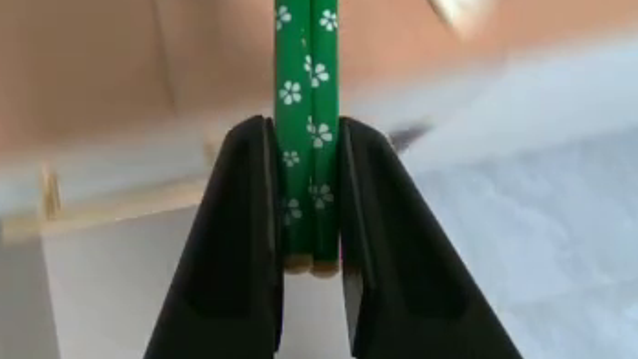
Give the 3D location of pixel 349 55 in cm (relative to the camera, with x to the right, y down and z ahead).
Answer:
(1.1, -4.7, 22.9)

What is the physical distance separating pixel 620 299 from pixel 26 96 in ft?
3.20

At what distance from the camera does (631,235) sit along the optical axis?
38.79 inches

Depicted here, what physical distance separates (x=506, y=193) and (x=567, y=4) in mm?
769

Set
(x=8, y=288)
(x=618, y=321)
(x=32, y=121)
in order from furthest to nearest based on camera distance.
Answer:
1. (x=618, y=321)
2. (x=8, y=288)
3. (x=32, y=121)

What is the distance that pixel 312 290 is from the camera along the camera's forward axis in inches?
23.50

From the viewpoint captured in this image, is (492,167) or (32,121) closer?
(32,121)

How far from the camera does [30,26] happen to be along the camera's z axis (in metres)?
0.22

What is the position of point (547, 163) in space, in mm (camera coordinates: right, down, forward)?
(358, -26, 987)

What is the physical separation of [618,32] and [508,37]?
0.04 m

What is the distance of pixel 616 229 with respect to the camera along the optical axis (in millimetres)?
984

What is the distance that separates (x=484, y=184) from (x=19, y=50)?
850mm

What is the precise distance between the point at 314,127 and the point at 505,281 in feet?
2.98

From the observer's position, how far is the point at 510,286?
966mm

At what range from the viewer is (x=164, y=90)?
219mm

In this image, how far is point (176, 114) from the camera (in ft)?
0.72

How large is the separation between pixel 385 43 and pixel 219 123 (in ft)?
0.23

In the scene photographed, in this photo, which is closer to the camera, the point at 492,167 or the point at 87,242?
the point at 87,242

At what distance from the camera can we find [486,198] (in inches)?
38.48

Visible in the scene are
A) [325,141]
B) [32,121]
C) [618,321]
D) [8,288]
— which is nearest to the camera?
[325,141]

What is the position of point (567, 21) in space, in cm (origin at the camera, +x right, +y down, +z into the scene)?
(9.7, -6.3, 24.2)

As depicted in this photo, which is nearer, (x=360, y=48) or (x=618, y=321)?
(x=360, y=48)

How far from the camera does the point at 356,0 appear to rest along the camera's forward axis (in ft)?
0.76
